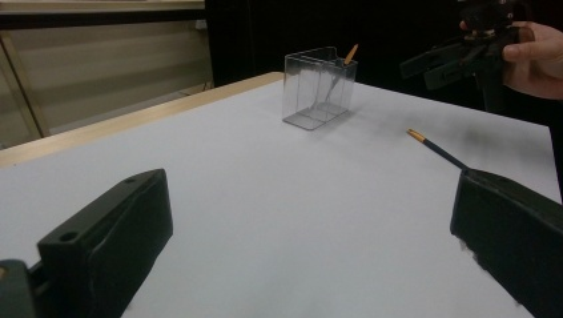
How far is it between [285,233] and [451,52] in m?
0.35

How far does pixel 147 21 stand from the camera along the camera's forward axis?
109.0cm

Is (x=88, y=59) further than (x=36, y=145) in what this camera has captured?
Yes

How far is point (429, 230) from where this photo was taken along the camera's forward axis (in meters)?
0.27

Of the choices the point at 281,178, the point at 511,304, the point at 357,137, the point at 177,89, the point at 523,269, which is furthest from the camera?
the point at 177,89

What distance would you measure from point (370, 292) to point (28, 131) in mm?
1561

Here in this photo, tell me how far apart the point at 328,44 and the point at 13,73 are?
1.24 m

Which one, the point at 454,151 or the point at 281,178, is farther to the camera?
the point at 454,151

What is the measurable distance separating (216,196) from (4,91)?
4.424 ft

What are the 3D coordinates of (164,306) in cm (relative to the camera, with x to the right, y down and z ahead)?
(-7.9, 10.0, 19.4)

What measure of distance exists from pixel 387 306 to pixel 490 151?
0.33 meters

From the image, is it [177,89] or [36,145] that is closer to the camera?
[36,145]

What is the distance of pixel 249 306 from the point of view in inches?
7.77

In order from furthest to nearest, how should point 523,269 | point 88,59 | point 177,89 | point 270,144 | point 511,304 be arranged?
point 177,89, point 88,59, point 270,144, point 511,304, point 523,269

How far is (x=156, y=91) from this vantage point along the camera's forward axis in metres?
1.67

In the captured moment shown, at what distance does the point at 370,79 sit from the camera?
1.06m

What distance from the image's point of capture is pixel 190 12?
1.25 m

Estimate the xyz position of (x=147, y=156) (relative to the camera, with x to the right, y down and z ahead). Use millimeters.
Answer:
(-164, -3, 352)

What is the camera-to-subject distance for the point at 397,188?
12.82 inches

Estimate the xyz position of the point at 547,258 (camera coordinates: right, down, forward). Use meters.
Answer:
(0.057, 0.021, 0.061)

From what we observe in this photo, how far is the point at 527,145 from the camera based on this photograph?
43.7cm

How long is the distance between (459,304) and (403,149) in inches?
9.21

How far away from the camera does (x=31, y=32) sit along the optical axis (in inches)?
44.74
